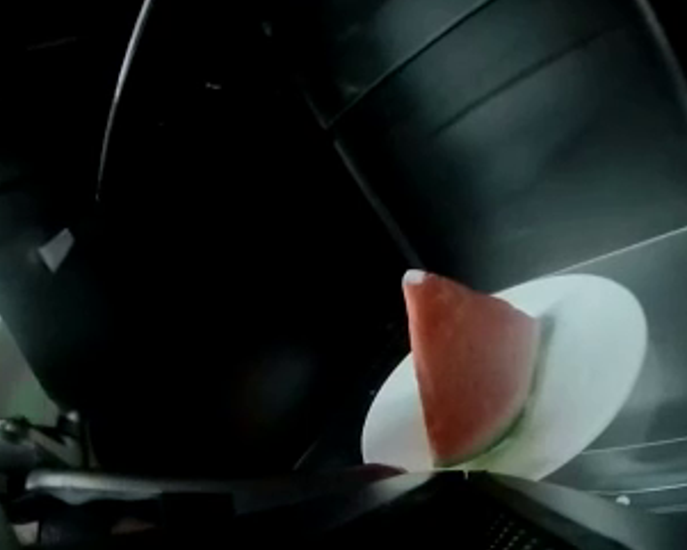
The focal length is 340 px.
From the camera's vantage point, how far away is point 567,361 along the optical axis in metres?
0.12

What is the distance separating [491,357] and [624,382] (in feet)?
0.17

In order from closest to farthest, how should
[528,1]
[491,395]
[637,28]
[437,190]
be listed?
[491,395]
[637,28]
[528,1]
[437,190]

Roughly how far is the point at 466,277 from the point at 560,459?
0.24 meters

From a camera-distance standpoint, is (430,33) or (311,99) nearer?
(430,33)

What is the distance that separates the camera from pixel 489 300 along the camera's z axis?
133 mm

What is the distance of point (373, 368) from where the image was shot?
11.49 inches

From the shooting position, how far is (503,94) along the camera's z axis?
23.3cm

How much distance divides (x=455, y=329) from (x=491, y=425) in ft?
0.13

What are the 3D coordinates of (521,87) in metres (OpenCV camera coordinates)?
(0.123, -0.146, 0.222)

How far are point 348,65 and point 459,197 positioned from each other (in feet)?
0.52

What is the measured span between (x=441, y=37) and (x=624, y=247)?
227mm

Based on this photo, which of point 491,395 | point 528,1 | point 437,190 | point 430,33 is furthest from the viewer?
point 437,190

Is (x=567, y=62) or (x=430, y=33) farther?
(x=430, y=33)

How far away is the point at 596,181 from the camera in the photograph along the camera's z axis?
0.21 m

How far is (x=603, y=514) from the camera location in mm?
54

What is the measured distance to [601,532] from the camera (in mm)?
48

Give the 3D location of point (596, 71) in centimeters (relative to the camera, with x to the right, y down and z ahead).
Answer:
(16.4, -15.2, 18.2)

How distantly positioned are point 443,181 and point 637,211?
167 millimetres

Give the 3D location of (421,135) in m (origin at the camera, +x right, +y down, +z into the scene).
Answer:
(0.062, -0.123, 0.290)

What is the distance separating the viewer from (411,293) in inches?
5.28

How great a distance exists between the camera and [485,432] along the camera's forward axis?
0.377 feet
